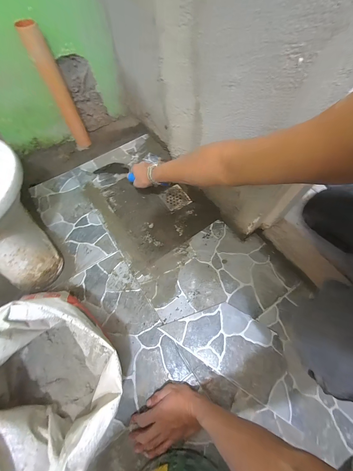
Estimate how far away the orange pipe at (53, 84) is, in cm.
64.9
